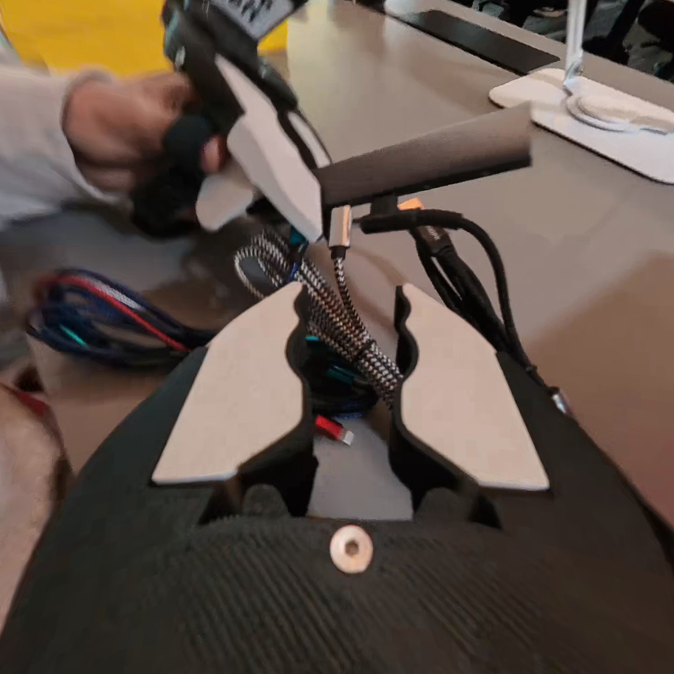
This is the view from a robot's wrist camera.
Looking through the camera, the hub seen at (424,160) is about 124mm away.
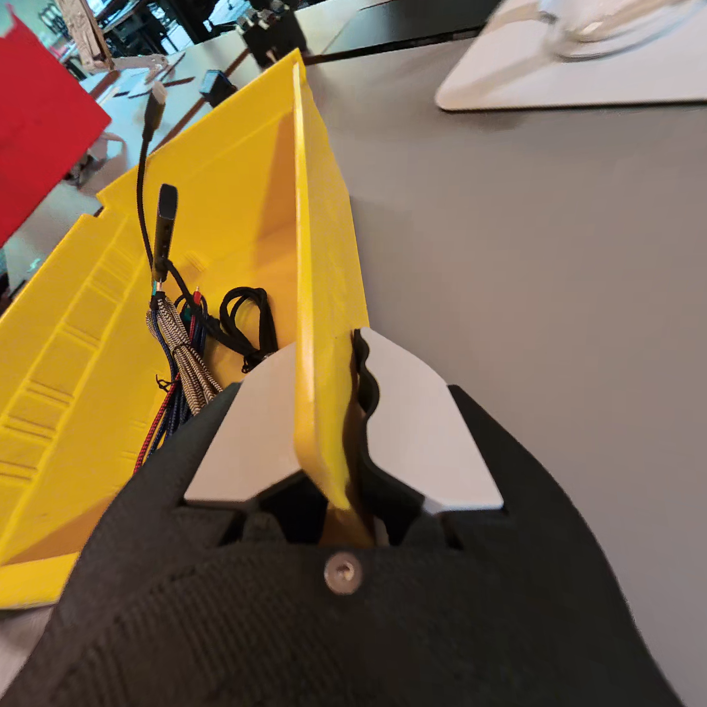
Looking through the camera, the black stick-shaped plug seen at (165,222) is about 195mm away.
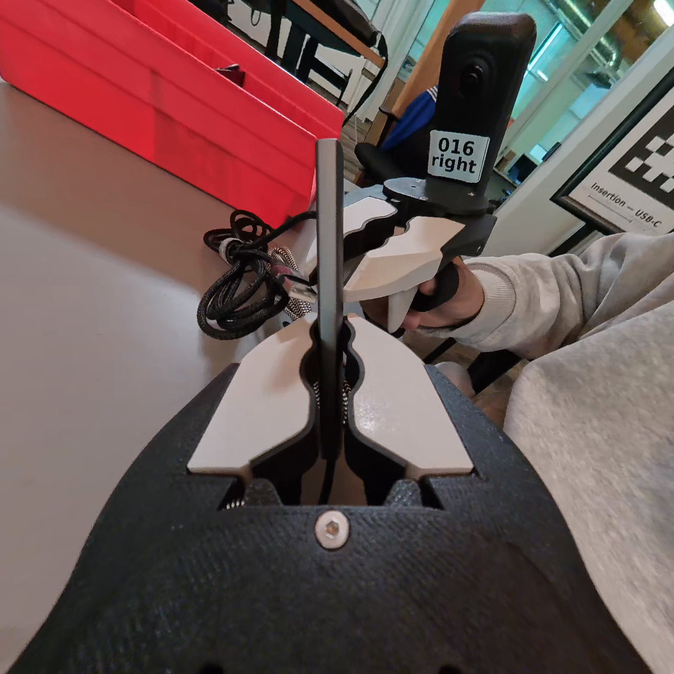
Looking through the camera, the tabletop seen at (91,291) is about 173mm away.
